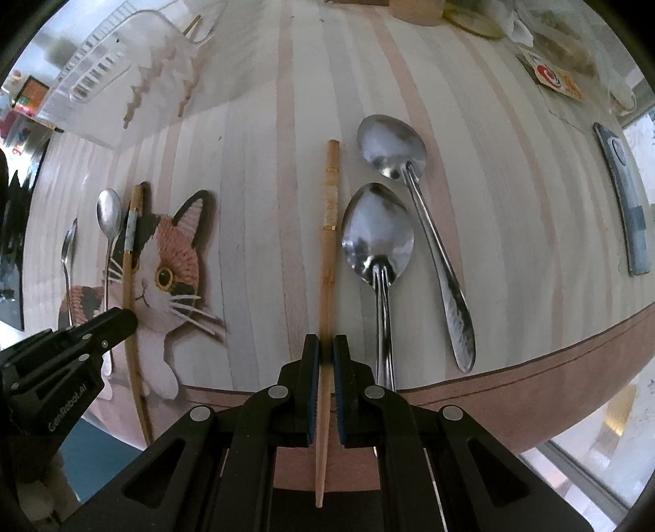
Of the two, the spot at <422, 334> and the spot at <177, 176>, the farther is the spot at <177, 176>.
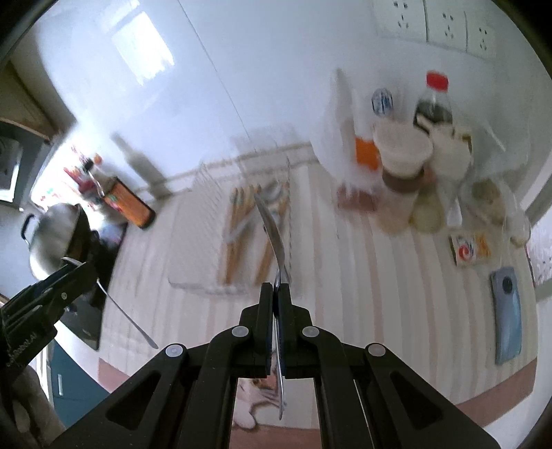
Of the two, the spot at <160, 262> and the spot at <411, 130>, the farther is the spot at <160, 262>.
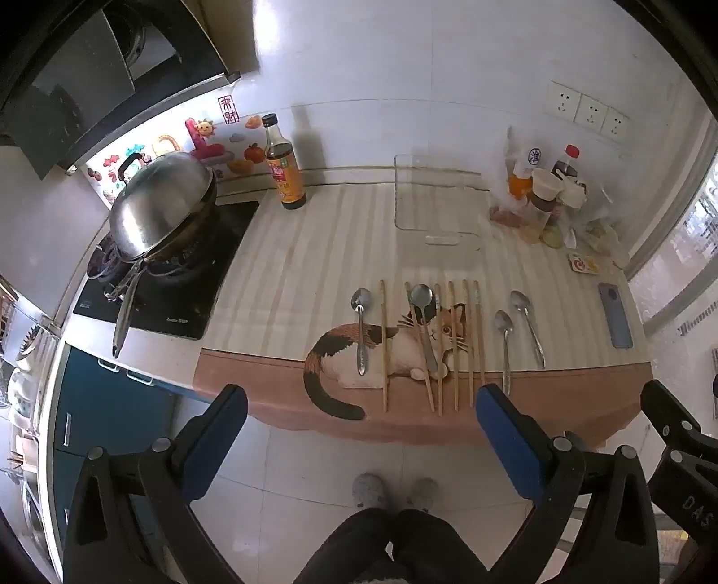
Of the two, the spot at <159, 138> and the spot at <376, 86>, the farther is the spot at <159, 138>.
